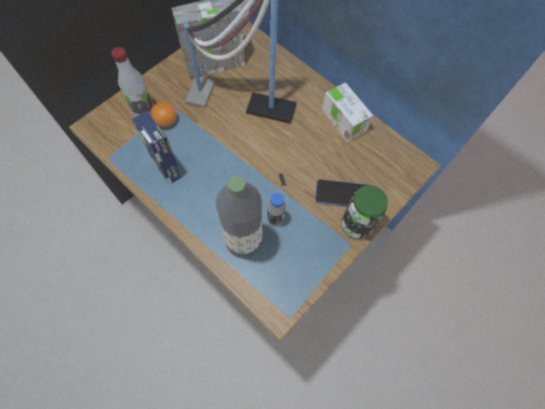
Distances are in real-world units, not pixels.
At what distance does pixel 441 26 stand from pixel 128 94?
74.7 cm

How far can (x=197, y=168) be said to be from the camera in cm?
107.5

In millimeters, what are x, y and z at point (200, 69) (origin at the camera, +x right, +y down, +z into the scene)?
(-204, -383, 1168)

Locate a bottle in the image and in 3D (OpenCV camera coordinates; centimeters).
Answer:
(276, 210), at (0.9, 1.2, 92.9)

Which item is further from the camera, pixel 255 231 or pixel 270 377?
pixel 270 377

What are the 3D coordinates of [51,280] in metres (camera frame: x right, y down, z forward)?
(-0.855, 0.295, 1.591)

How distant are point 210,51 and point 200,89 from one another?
0.104 m

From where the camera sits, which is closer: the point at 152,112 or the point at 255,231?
the point at 255,231

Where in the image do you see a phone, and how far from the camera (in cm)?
(335, 192), 104.8 cm

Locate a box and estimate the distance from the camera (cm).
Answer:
(157, 146), 89.8 cm

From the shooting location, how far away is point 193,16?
101.8 cm

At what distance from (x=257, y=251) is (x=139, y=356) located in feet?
2.635

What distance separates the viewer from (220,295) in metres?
1.582

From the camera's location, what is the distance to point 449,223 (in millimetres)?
1721

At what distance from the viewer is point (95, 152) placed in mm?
1090

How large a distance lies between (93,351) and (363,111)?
1251 millimetres

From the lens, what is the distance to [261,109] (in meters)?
1.137

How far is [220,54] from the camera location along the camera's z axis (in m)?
1.143

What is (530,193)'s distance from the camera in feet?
5.853

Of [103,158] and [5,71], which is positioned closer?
[103,158]
